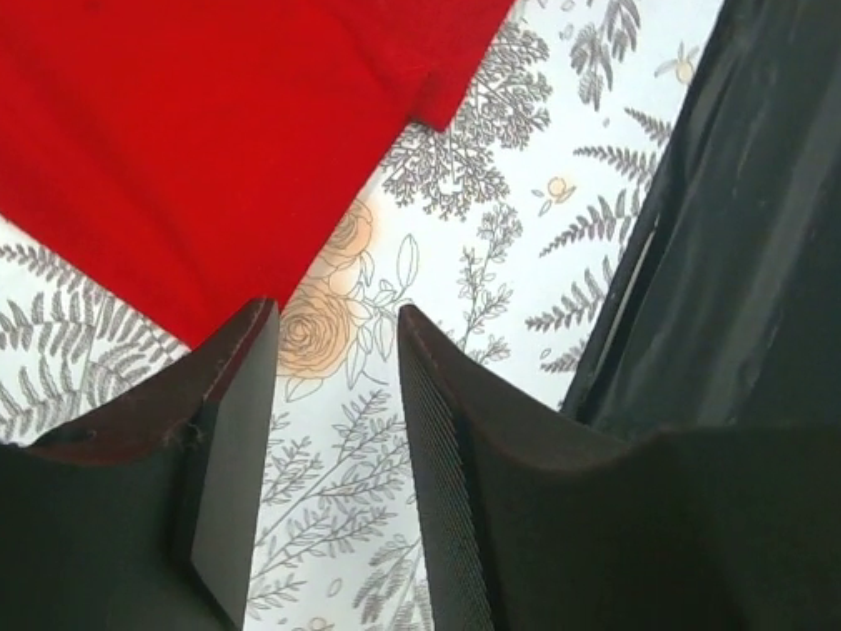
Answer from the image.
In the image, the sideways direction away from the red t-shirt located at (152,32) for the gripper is right.
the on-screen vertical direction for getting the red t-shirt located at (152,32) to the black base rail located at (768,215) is down
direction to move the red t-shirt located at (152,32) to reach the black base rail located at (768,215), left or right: right
